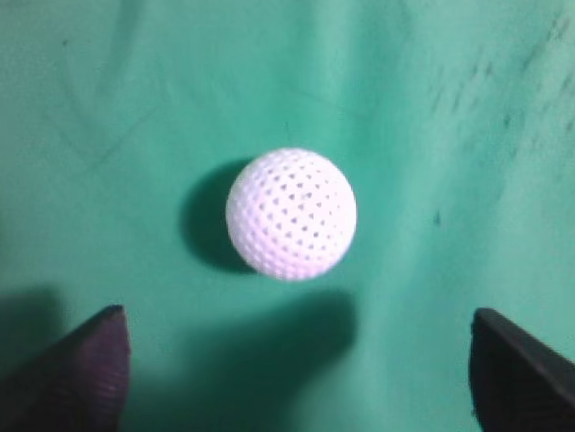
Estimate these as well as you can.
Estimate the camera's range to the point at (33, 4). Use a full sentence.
Looking through the camera, the point at (33, 4) is about 6.7 inches away.
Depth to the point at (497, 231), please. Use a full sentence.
Relative to the camera, the point at (497, 231) sits at a depth of 6.6 inches.
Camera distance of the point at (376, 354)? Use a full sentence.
Seen from the camera, the point at (376, 354) lies at a depth of 7.1 inches.
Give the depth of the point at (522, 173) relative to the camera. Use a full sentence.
The picture puts the point at (522, 173) at a depth of 6.4 inches.
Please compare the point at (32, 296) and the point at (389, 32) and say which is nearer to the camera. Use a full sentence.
Out of the point at (32, 296) and the point at (389, 32), closest to the camera is the point at (389, 32).
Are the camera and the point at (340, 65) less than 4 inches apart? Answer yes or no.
no
